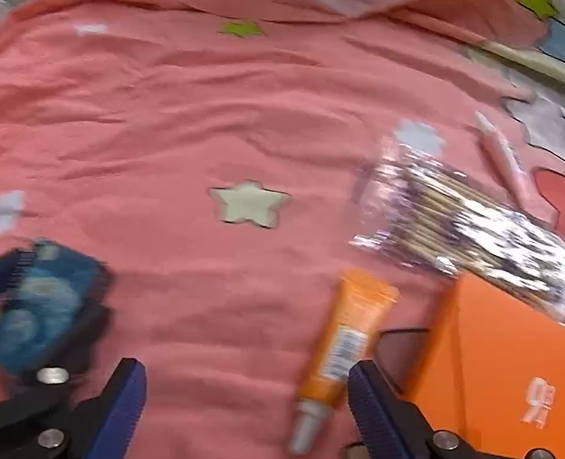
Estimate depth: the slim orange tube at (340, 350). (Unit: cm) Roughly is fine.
Roughly 13 centimetres
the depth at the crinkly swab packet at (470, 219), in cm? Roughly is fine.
Roughly 15 centimetres
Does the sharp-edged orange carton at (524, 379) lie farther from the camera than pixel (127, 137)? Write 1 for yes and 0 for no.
0
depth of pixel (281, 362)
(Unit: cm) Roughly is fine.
Roughly 13 centimetres
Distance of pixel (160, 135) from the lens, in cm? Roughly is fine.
Roughly 19 centimetres
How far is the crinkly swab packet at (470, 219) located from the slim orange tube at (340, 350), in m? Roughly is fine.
Roughly 0.09 metres
